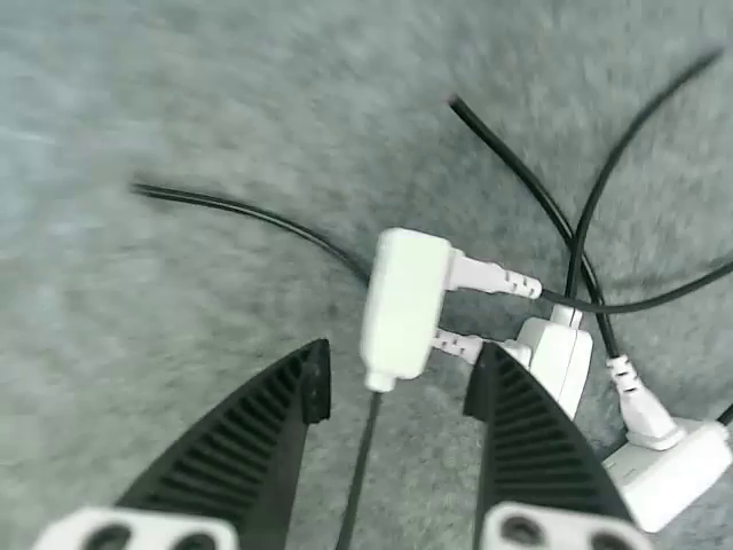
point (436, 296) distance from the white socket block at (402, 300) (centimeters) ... 1.1
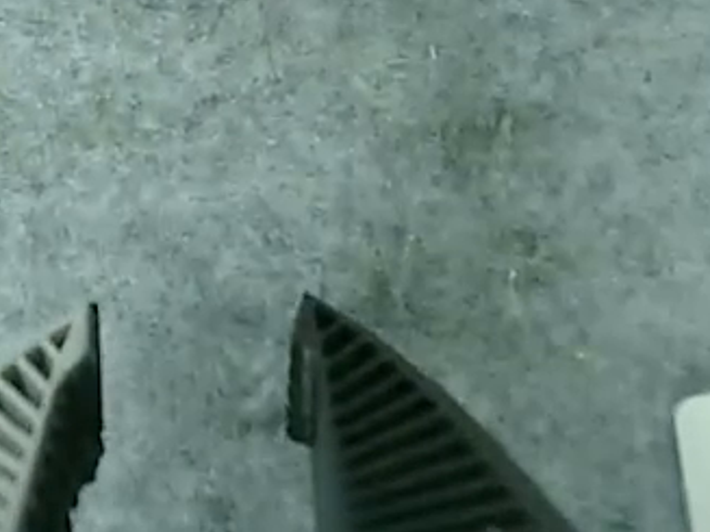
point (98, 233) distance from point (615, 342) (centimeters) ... 8.2
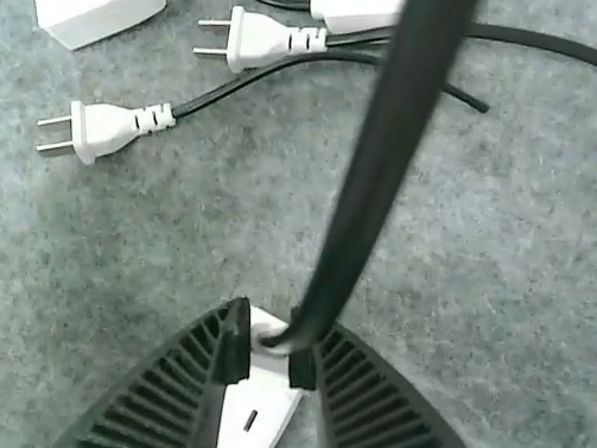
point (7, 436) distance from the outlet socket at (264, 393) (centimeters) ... 9.9
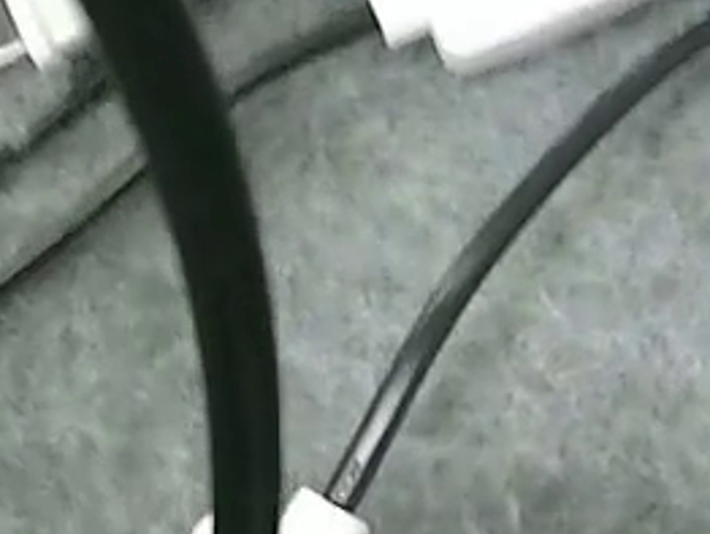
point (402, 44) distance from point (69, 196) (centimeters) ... 6.3
